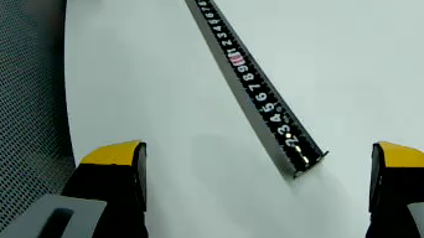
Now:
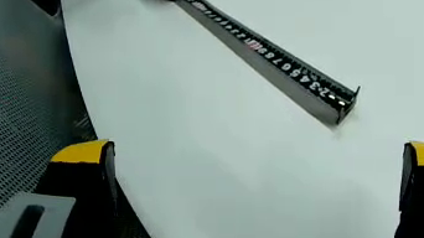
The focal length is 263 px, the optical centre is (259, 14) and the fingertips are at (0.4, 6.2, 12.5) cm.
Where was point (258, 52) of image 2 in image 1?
[236, 70]
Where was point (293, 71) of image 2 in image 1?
[266, 104]
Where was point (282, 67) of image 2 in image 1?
[256, 96]
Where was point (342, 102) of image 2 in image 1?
[307, 159]
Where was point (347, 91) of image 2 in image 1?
[316, 148]
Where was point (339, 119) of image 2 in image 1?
[297, 175]
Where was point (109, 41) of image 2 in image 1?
[101, 15]
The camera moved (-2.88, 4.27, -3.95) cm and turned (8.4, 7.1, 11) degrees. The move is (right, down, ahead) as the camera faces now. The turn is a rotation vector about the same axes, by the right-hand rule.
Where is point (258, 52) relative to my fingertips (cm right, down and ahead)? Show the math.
Same point in image 1: (236, 70)
Lens distortion: small
With the camera's turn undone = (236, 70) rotated by (-8.4, -7.1, -11) degrees = (217, 120)
Disparity in y = 120 - 52 = 68 px
Pixels from centre = 120 - 14 = 106 px
Depth = (focal length × move down - pixels from centre × move ahead) / disparity = (263 × 4.27 - 106 × (-3.95)) / 68 = (1123.01 - (-418.7)) / 68 = 1541.71 / 68 = 22.7 cm
Right of the camera = (x - centre x) × depth / focal length = (258 - 259) × 22.7 / 263 = -0.1 cm
Down from the camera = (y - centre y) × depth / focal length = (52 - 14) × 22.7 / 263 = 3.3 cm
Offset = (right, down, depth) - fingertips = (-0.1, 3.3, 22.7) - (0.4, 6.2, 12.5) = (-0.5, -2.9, 10.2) cm
Would the fingertips close on that exact spot? no
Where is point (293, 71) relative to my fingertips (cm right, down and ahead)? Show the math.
Same point in image 1: (266, 104)
Lens distortion: small
With the camera's turn undone = (266, 104) rotated by (-8.4, -7.1, -11) degrees = (255, 149)
Disparity in y = 149 - 71 = 78 px
Pixels from centre = 149 - 14 = 135 px
Depth = (focal length × move down - pixels from centre × move ahead) / disparity = (263 × 4.27 - 135 × (-3.95)) / 78 = (1123.01 - (-533.25)) / 78 = 1656.26 / 78 = 21.2 cm
Right of the camera = (x - centre x) × depth / focal length = (293 - 259) × 21.2 / 263 = 2.7 cm
Down from the camera = (y - centre y) × depth / focal length = (71 - 14) × 21.2 / 263 = 4.6 cm
Offset = (right, down, depth) - fingertips = (2.7, 4.6, 21.2) - (0.4, 6.2, 12.5) = (2.3, -1.6, 8.7) cm
Would the fingertips close on that exact spot? no
